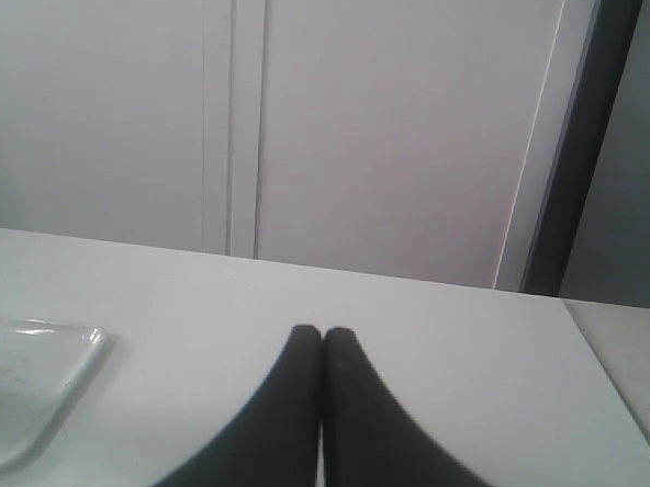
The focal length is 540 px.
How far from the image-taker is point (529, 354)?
614 mm

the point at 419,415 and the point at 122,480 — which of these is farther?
the point at 419,415

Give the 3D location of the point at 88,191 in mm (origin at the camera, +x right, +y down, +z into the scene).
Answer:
(-536, -119, 1227)

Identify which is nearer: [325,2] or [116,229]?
[325,2]

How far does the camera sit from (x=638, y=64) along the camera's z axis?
37.57 inches

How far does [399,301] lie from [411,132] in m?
0.524

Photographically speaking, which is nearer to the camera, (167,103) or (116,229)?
(167,103)

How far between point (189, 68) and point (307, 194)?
35.8 centimetres

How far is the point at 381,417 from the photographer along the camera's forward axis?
82mm

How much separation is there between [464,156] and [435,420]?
0.729 m

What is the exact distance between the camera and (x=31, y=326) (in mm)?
570

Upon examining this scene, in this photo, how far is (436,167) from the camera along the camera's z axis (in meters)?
1.134

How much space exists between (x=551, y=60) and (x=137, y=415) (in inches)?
37.48

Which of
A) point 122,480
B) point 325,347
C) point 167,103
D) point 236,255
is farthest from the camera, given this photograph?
point 236,255

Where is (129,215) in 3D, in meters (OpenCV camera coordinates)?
(-0.450, -0.065, 1.243)

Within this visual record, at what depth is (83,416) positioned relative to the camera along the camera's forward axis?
47.0 centimetres

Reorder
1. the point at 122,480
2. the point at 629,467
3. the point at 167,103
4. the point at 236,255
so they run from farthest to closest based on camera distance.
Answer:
1. the point at 236,255
2. the point at 167,103
3. the point at 629,467
4. the point at 122,480

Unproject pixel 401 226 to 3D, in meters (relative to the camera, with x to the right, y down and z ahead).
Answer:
(0.168, -0.038, 1.193)

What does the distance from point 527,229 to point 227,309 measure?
2.535ft

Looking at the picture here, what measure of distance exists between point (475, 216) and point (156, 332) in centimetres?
78.9

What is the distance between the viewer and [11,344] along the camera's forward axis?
0.541m

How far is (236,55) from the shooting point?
1082mm

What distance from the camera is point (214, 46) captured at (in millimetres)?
1079
